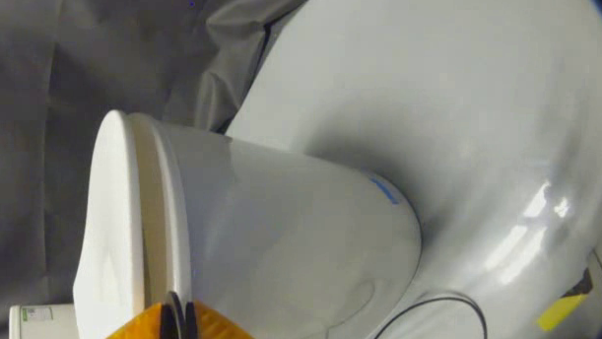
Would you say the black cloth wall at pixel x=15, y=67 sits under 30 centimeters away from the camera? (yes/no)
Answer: No.
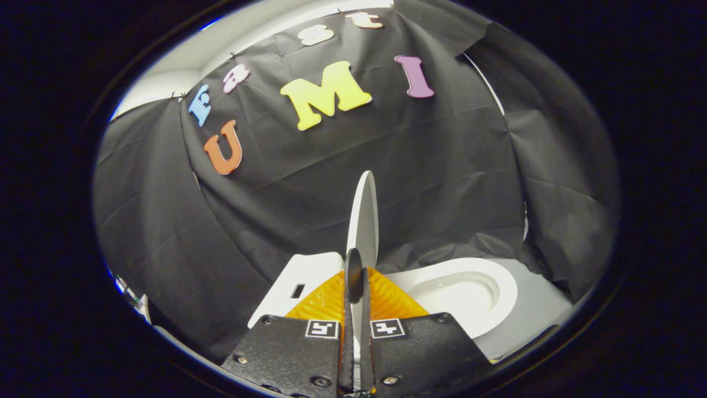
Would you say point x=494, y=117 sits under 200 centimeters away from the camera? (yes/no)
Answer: Yes.
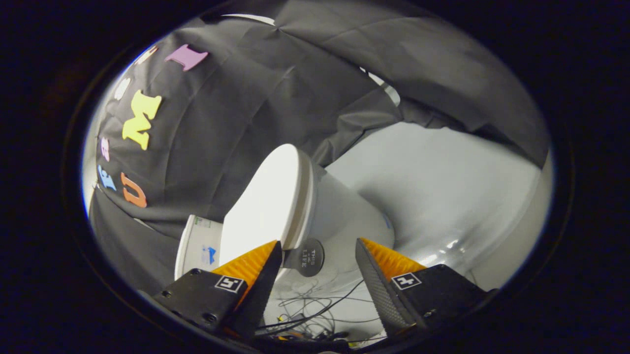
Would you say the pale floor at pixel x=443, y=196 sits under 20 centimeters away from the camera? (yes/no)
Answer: No.
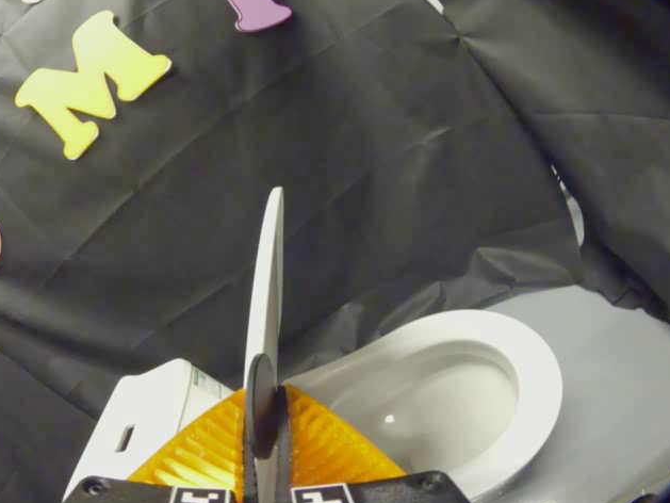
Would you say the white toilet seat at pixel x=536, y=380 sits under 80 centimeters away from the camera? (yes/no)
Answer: Yes.
